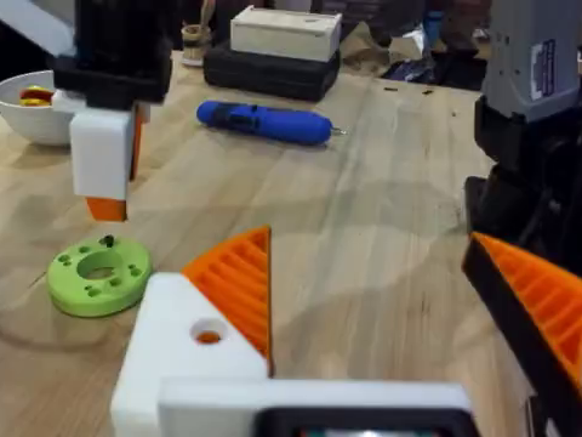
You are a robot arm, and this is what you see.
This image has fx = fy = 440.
Question: what depth is point <155, 214> at
Answer: 48.3 cm

Question: Is point <317, 180> more remote from the camera than point <258, 225>?
Answer: yes

Question: What's farther from the viewpoint: point <302, 245> or point <72, 97>?
Answer: point <302, 245>

Question: Give me the depth of point <161, 295>.
Answer: 14.2 cm

Question: distance camera point <321, 119>
Answer: 62.8 cm

